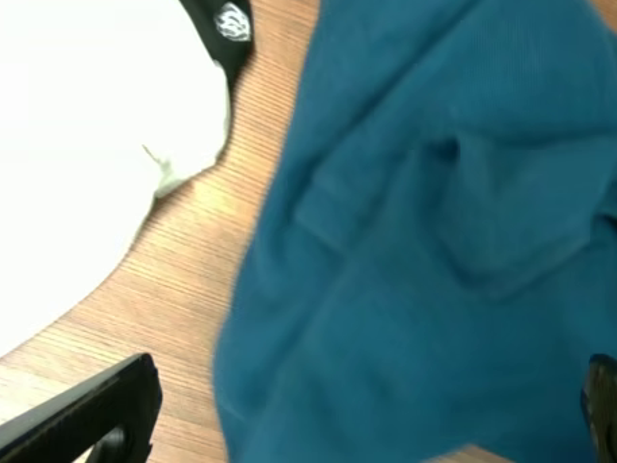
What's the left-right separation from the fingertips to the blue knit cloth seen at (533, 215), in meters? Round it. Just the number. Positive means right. +0.07
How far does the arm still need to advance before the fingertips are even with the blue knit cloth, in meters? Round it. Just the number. 0.11
